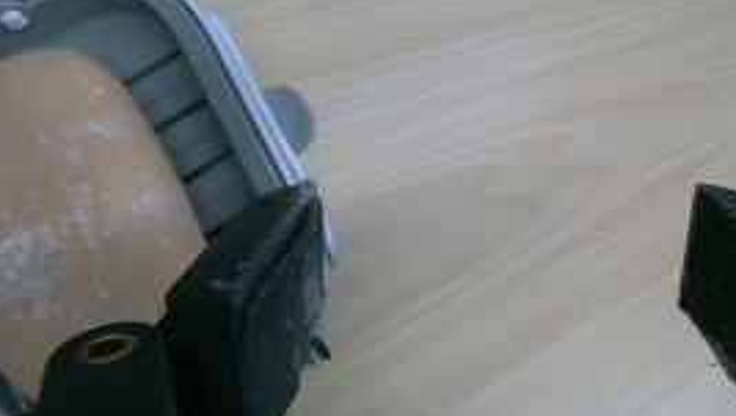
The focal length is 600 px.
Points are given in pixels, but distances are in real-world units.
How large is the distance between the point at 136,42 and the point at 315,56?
3.03 inches

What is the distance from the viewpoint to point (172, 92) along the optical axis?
0.558 feet

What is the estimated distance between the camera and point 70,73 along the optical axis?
0.153 m

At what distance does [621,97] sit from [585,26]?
40mm

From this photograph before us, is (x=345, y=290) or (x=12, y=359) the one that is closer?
(x=12, y=359)

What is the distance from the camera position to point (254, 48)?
9.11 inches

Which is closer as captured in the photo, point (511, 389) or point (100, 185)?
point (100, 185)

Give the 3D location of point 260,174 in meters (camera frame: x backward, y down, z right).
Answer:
(-0.153, -0.008, -0.026)

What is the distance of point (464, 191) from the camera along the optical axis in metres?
0.228

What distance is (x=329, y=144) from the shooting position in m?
0.224

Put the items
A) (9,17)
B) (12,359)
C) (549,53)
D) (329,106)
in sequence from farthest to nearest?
(549,53) → (329,106) → (9,17) → (12,359)

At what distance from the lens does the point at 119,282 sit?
14.0 centimetres

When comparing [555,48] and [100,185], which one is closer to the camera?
[100,185]

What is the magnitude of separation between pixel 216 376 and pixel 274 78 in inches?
6.79

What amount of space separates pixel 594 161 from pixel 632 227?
0.106 feet

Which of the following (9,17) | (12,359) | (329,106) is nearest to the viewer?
(12,359)

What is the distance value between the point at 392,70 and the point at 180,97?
9.7cm

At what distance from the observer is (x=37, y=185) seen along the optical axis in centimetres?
14.3

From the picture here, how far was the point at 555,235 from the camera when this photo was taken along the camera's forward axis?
0.230 m

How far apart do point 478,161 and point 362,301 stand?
0.073m

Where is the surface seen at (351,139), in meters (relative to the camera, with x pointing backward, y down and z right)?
(-0.226, -0.026, -0.005)

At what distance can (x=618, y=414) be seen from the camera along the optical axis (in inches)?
8.27

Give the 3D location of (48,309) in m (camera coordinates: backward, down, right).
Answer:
(-0.139, 0.022, -0.068)
